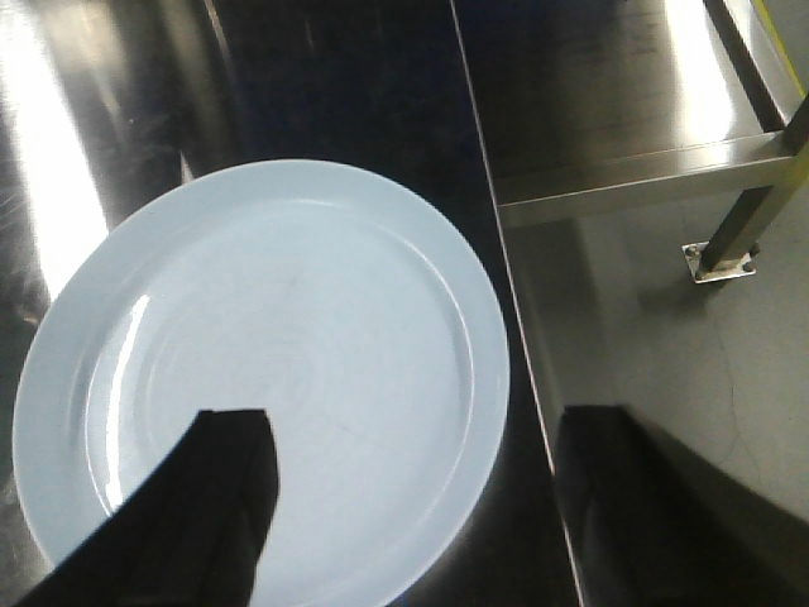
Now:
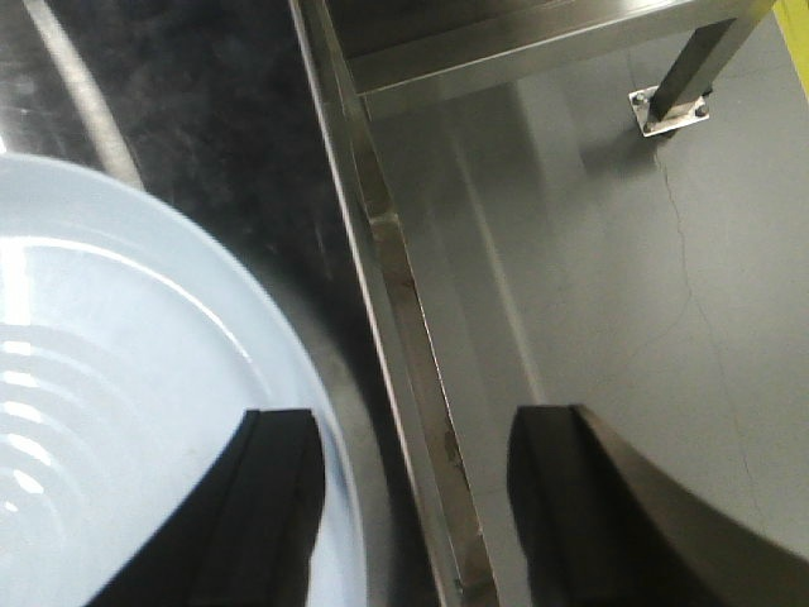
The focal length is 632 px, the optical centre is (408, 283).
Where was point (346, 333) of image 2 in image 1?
[496, 278]
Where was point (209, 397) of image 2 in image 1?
[414, 305]
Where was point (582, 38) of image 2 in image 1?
[642, 187]
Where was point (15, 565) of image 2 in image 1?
[294, 384]
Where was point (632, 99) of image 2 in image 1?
[685, 250]
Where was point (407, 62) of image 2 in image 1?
[498, 191]
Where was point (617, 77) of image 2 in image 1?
[672, 231]
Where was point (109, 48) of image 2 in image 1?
[370, 126]
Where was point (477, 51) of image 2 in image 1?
[555, 188]
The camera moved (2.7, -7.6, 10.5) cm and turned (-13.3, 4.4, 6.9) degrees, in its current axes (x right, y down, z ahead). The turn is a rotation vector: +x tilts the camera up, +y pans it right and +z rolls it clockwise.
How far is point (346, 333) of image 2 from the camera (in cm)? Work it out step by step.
In image 1: (496, 278)
Lens distortion: small
Without the rotation = (496, 278) rotated by (13.3, -4.4, -6.9) degrees = (439, 121)
Parallax in y = 121 - 333 = -212 px
Pixels from centre = 121 - 283 = -162 px
Depth = (focal length · move down - pixels from centre · move ahead) / parallax = (632 · (-7.6) - (-162) · 10.5) / (-212) = (-4803.2 - (-1701)) / (-212) = -3102.2 / (-212) = 14.6 cm
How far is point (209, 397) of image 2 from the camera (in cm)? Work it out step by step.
In image 1: (414, 305)
Lens distortion: small
Without the rotation = (414, 305) rotated by (13.3, -4.4, -6.9) degrees = (359, 159)
Parallax in y = 159 - 397 = -238 px
Pixels from centre = 159 - 283 = -124 px
Depth = (focal length · move down - pixels from centre · move ahead) / parallax = (632 · (-7.6) - (-124) · 10.5) / (-238) = (-4803.2 - (-1302)) / (-238) = -3501.2 / (-238) = 14.7 cm
